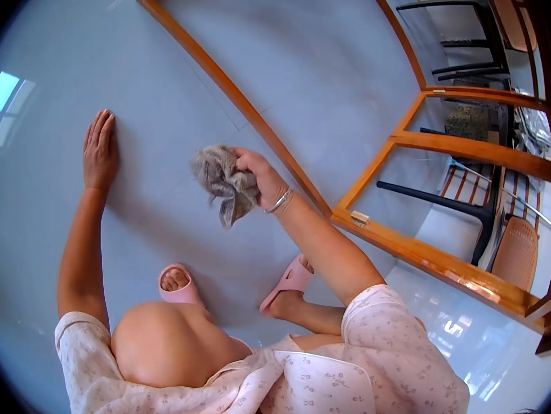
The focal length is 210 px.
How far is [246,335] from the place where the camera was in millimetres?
578

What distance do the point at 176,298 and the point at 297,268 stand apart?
34.7 cm

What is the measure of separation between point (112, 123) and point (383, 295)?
564 mm

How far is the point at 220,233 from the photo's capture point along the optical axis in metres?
0.513

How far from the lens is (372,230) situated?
1.613 feet

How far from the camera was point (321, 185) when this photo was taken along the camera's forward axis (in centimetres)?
124.7

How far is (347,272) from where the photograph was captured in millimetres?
311

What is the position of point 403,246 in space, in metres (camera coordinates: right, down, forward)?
(0.274, 0.087, 0.393)

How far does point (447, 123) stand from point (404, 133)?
0.740 meters

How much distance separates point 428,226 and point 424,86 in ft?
2.433

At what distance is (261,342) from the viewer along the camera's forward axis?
0.598 metres

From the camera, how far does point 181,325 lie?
0.186 m

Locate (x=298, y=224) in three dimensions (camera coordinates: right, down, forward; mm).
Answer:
(37, 28, 340)

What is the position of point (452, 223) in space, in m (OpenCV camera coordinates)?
(0.968, 0.097, 0.858)

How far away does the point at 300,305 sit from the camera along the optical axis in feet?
1.757

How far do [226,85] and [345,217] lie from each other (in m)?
0.451

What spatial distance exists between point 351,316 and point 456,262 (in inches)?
9.85

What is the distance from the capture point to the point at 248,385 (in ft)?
0.417
